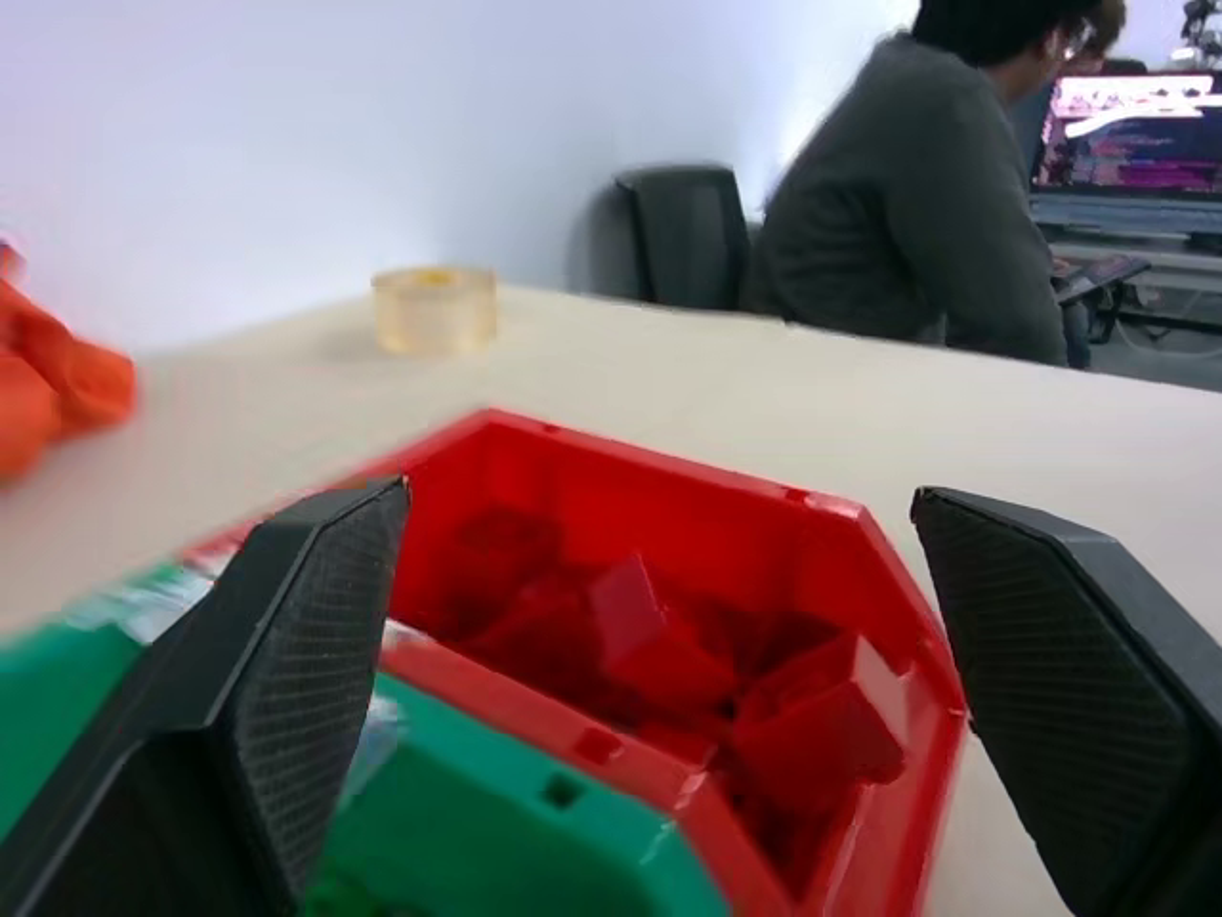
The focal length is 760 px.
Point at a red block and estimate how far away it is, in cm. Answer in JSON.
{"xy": [821, 726], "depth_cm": 18.5}
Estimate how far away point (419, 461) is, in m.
0.27
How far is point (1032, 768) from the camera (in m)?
0.08
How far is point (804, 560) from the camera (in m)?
0.24
